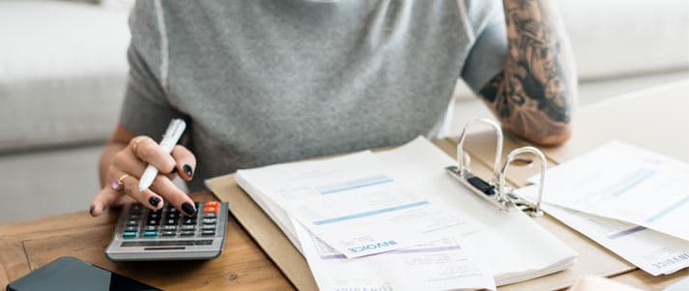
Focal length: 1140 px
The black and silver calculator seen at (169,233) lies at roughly 1048 mm from the camera.
